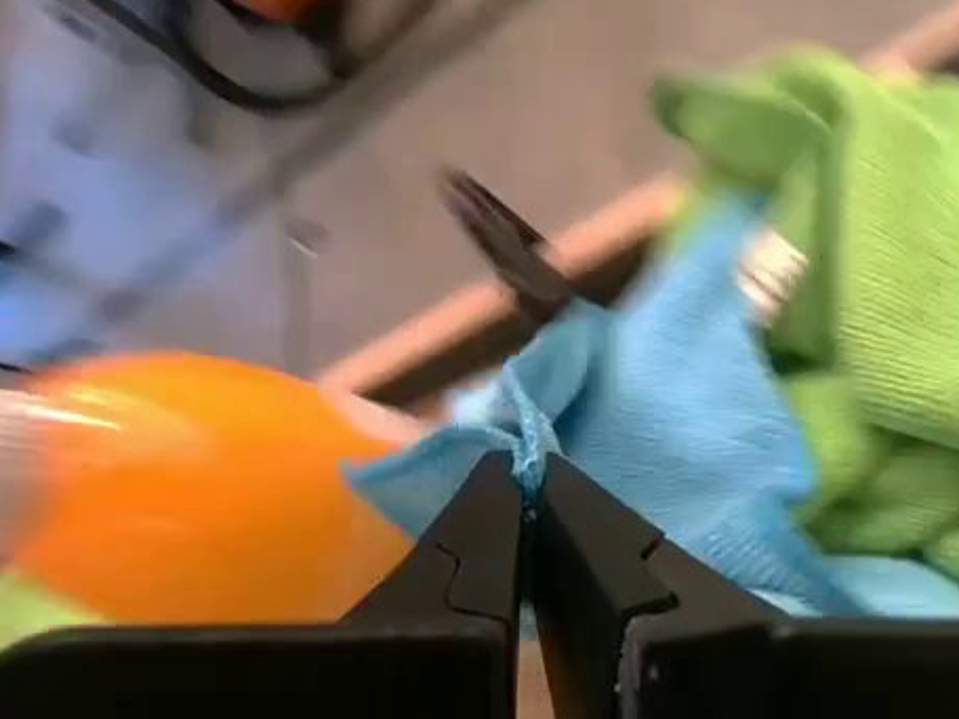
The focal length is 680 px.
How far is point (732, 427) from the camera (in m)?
0.182
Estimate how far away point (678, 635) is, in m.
0.049
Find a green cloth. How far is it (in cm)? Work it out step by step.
Pixel: (941, 183)
Opposite edges: (889, 85), (889, 553)
Size in pixels = 553 - 85 = 468 px
Real size ≈ 14.3 cm
Depth = focal length · real size / size in pixels = 680 · 14.3 / 468 = 20.8 cm
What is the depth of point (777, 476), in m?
0.180
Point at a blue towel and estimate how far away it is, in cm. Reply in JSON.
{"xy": [688, 377], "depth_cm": 19.1}
